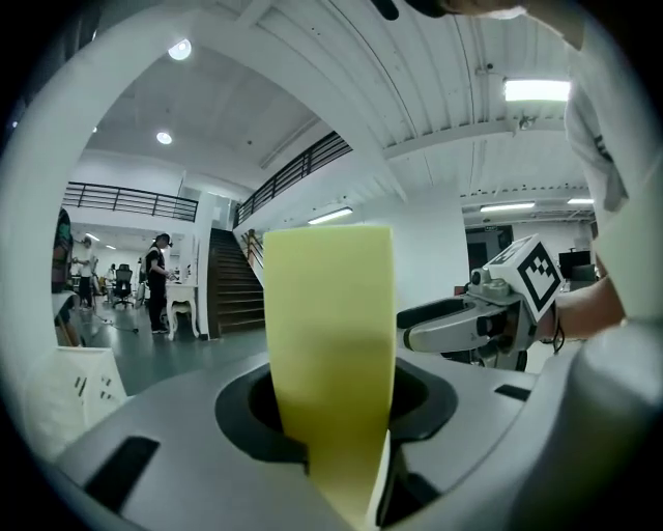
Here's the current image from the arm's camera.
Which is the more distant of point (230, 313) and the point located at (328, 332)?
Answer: point (230, 313)
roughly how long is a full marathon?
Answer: about 42 km
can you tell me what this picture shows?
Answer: a fisheye view from a gripper camera with a tall yellow block up close, another gripper with a black and white marker on the right, and a big white room with stairs and people behind.
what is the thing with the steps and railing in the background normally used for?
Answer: it's a staircase, used for walking up and down between floors.
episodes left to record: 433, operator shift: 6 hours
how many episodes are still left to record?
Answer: 433 episodes
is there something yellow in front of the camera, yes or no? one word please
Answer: yes
